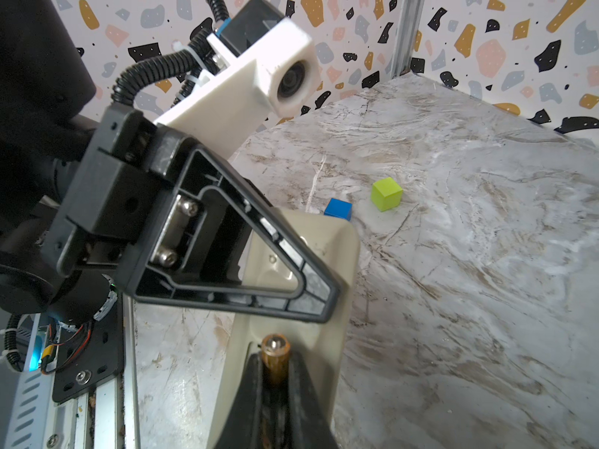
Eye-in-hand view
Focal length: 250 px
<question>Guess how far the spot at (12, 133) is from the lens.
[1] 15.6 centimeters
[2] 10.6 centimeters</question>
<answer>2</answer>
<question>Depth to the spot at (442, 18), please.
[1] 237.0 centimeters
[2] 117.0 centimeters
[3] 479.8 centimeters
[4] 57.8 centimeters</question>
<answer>4</answer>
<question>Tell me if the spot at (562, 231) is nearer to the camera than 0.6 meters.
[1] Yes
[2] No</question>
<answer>1</answer>
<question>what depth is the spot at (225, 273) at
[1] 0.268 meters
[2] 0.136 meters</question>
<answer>2</answer>
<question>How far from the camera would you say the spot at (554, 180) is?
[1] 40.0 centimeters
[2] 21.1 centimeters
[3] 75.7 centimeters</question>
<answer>1</answer>
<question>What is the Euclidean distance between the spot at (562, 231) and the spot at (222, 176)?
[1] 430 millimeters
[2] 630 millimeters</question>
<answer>1</answer>
